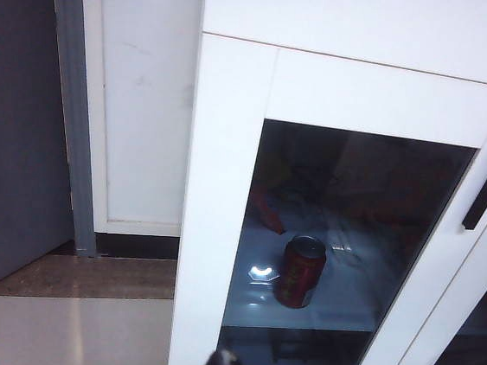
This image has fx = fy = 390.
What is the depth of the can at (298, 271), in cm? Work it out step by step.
Real size ≈ 5.9 cm
Opposite edges: (282, 267), (319, 277)
Size in pixels = sqrt((319 - 282)^2 + (277 - 267)^2) = 38 px
Distance from the camera = focal length * real size / size in pixels = 390 * 5.9 / 38 = 60.6 cm
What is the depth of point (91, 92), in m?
0.89
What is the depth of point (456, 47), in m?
0.39
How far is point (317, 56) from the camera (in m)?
0.38
